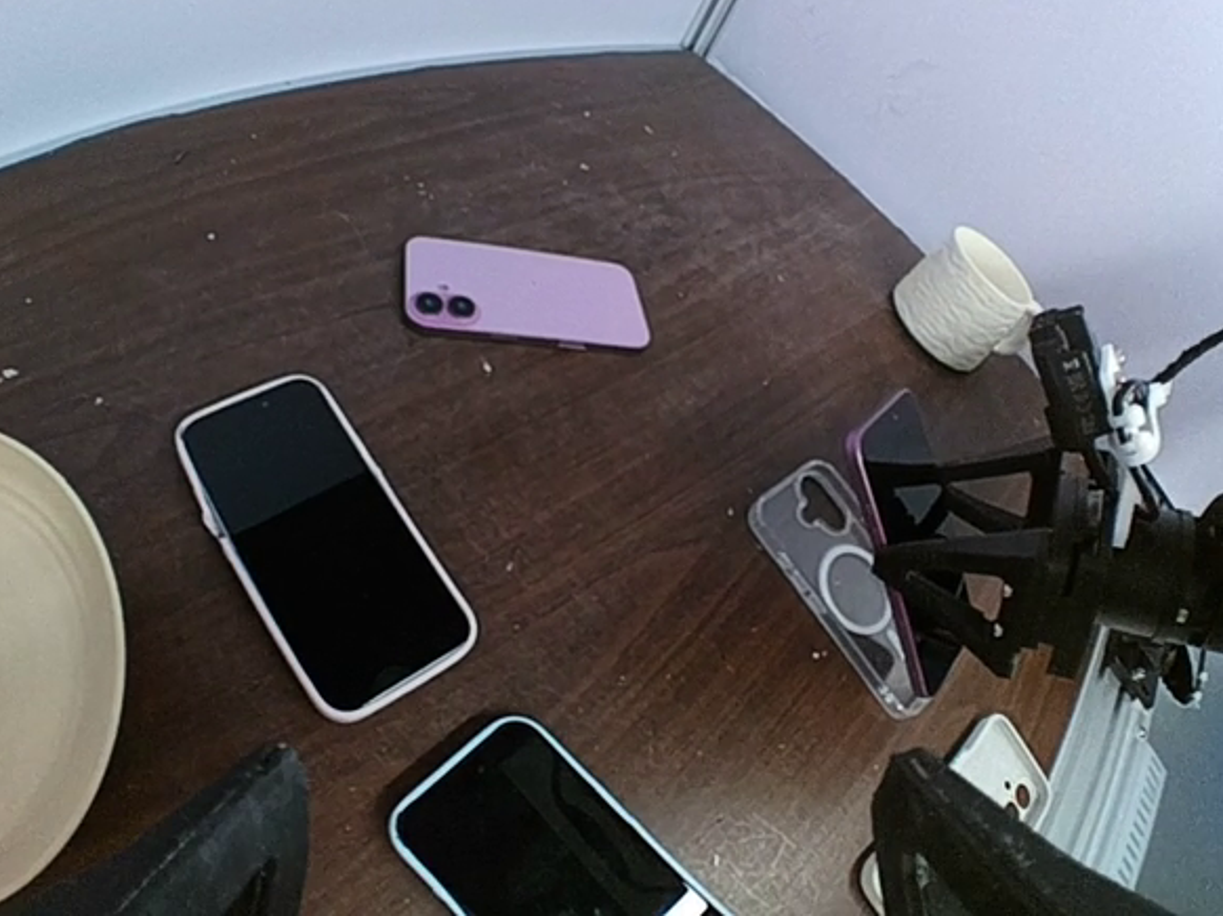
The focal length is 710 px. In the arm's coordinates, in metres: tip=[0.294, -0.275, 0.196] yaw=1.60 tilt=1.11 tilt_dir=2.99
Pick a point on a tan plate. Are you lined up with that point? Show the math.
Tan plate: pixel (9, 620)
Going straight down, the gripper lands at: (430, 854)
Gap right in the picture ≈ -0.182 m
Gap up in the picture ≈ 0.052 m
Picture right, in the arm's axes = (cos(yaw), sin(yaw)) = (cos(1.60), sin(1.60)) = (-0.029, 1.000)
Picture up, in the arm's axes = (-sin(yaw), cos(yaw)) = (-1.000, -0.029)
Move = gap right × picture right + gap up × picture up = -0.182 × (-0.029, 1.000) + 0.052 × (-1.000, -0.029) = (-0.047, -0.184) m
Goal = tip + move = (0.294, -0.275) + (-0.047, -0.184) = (0.247, -0.459) m
Distance to move = √((-0.047)² + (-0.184)²) = 0.190 m
Lined up (within 0.02 m)? 0.190 ≥ 0.02, so no
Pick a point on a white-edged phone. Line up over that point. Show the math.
White-edged phone: pixel (354, 595)
Going straight down, the gripper lands at: (430, 854)
Gap right in the picture ≈ -0.041 m
Gap up in the picture ≈ 0.097 m
Picture right, in the arm's axes = (cos(yaw), sin(yaw)) = (cos(1.60), sin(1.60)) = (-0.029, 1.000)
Picture up, in the arm's axes = (-sin(yaw), cos(yaw)) = (-1.000, -0.029)
Move = gap right × picture right + gap up × picture up = -0.041 × (-0.029, 1.000) + 0.097 × (-1.000, -0.029) = (-0.096, -0.044) m
Goal = tip + move = (0.294, -0.275) + (-0.096, -0.044) = (0.198, -0.319) m
Distance to move = √((-0.096)² + (-0.044)²) = 0.106 m
Lined up before the move (within 0.02 m)? 0.106 ≥ 0.02, so no
